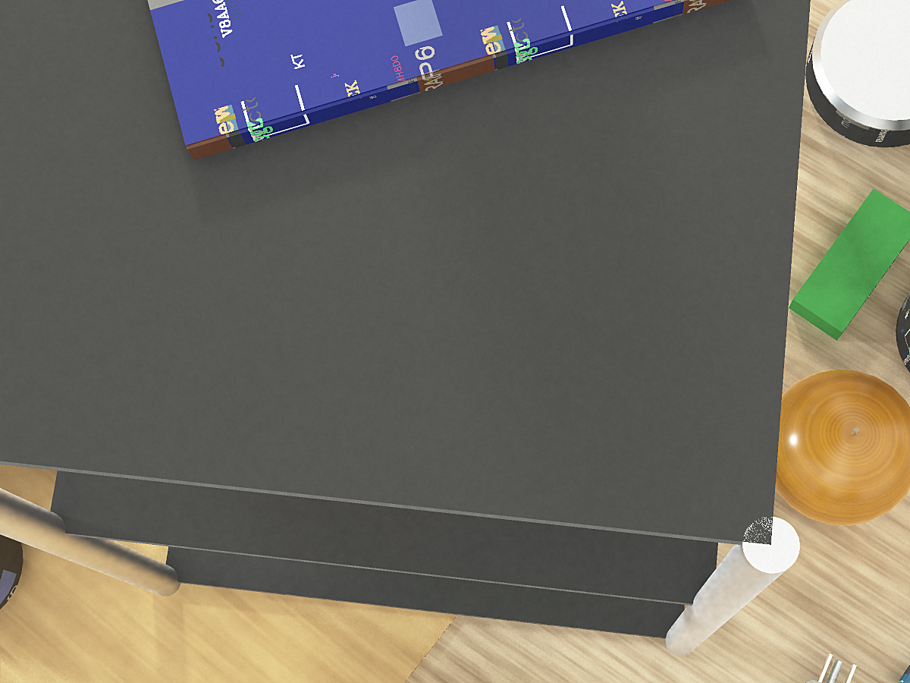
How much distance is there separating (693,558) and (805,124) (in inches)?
13.70

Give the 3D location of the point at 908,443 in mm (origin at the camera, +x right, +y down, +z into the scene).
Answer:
(223, 50, 797)

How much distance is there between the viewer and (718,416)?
1.524ft

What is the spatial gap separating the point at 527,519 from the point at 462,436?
0.030 m

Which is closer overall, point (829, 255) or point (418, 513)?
point (418, 513)

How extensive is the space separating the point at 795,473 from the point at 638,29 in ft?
1.192

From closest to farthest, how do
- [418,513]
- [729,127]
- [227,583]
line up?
[729,127]
[418,513]
[227,583]

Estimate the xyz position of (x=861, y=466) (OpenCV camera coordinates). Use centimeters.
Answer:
(19.8, 6.1, 78.9)

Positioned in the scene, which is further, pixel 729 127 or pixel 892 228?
pixel 892 228

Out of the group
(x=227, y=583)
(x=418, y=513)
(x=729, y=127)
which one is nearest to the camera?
(x=729, y=127)

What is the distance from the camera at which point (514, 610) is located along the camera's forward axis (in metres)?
0.844

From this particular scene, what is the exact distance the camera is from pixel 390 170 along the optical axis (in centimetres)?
49.0

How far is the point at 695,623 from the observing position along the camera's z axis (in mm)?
660

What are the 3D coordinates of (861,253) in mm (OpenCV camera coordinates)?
(218, -47, 870)

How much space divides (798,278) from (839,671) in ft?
0.696

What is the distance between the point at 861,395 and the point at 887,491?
0.159ft

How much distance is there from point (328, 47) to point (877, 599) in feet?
1.608

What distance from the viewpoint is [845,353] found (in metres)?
0.875

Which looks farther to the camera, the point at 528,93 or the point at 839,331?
the point at 839,331

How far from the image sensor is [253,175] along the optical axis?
493 mm

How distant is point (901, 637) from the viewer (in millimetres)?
836

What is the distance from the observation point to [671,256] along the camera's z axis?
477 mm

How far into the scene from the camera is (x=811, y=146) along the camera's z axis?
2.970 feet
